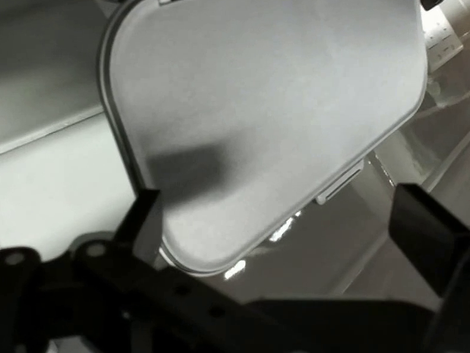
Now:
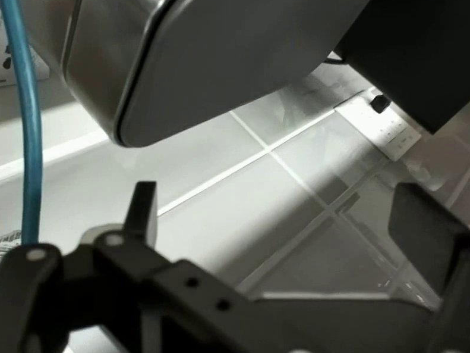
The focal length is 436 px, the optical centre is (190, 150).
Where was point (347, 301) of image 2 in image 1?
on the gripper
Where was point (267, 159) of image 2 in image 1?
hidden
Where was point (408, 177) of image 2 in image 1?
[439, 94]
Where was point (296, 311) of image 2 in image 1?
on the gripper
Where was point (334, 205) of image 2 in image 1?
hidden
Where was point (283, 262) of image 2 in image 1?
hidden
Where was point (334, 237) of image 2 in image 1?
hidden
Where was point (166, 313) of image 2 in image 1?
on the gripper
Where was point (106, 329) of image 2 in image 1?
on the gripper
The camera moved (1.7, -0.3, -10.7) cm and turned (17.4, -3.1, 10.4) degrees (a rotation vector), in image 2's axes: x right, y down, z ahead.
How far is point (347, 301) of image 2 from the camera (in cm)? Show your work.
Same point in image 1: it moves with the camera, so can't triangulate
Estimated depth ≈ 9.4 cm
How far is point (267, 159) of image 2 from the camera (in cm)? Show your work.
Same point in image 1: hidden, so can't triangulate
Estimated depth ≈ 55.0 cm
